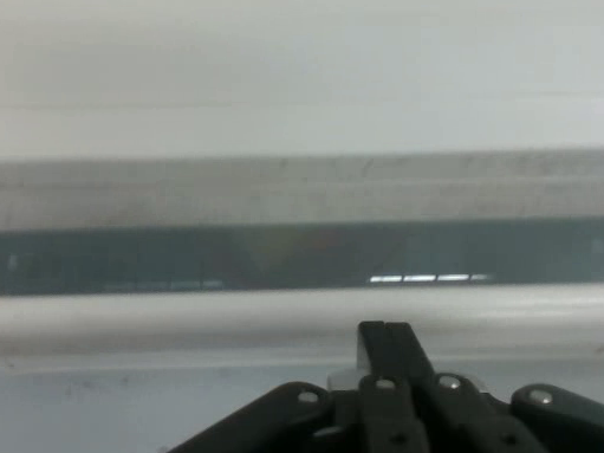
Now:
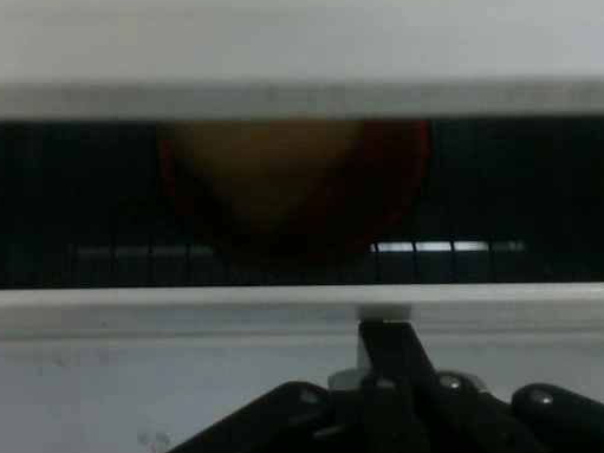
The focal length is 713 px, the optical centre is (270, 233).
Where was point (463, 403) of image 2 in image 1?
on the gripper
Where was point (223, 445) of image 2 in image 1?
on the gripper
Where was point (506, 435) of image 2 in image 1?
on the gripper
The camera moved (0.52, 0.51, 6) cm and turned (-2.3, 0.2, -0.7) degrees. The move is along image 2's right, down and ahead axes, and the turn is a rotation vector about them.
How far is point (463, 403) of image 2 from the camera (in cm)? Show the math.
Same point in image 1: it moves with the camera, so can't triangulate
Depth by eye ≈ 12.9 cm
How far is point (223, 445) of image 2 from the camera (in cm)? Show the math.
Same point in image 1: it moves with the camera, so can't triangulate
Depth by eye ≈ 11.6 cm
